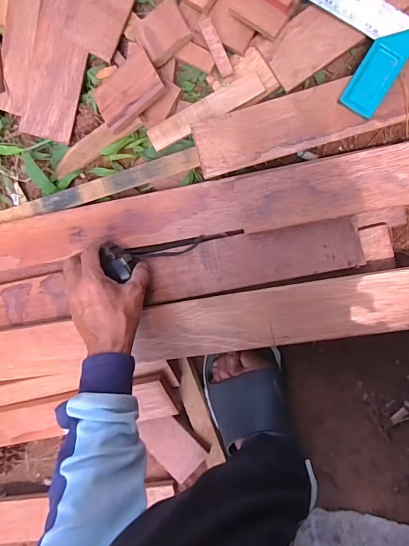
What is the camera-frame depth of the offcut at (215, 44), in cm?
44.1
